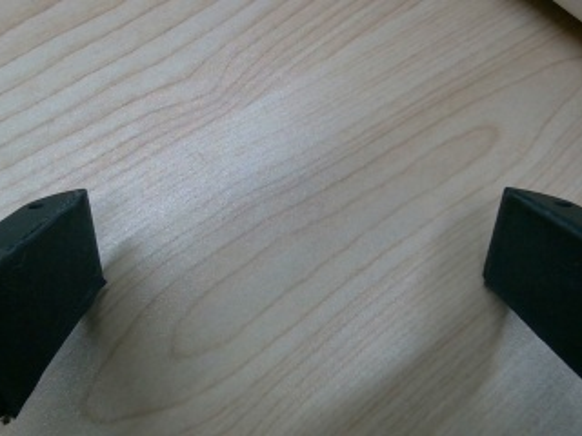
- Pick the nearer of the spot at (459, 317) and the spot at (559, 317).
- The spot at (559, 317) is closer.
- Which is closer to the camera if you compare the spot at (275, 380) and the spot at (148, 131)?
- The spot at (275, 380) is closer.
- How far does the spot at (531, 33) lie from the point of view of this shot in inches? No need to be exact.
- Somewhere near 5 in.
- Depth of the spot at (20, 35) from the viewer in inches? No need to be exact.
- Roughly 5 in from the viewpoint.
- Give me the range from the camera to the spot at (244, 120). Report lengths in inches. No need to be exact.
- The spot at (244, 120) sits about 4 in away.
- Next, the distance between the spot at (148, 131) and the spot at (531, 33). Report lengths in inches. No need to be exact.
- Approximately 5 in.
- Give an estimate of the distance between the spot at (244, 120) and the spot at (459, 317). Report lengths in inches. No need to be exact.
- Looks like 3 in.
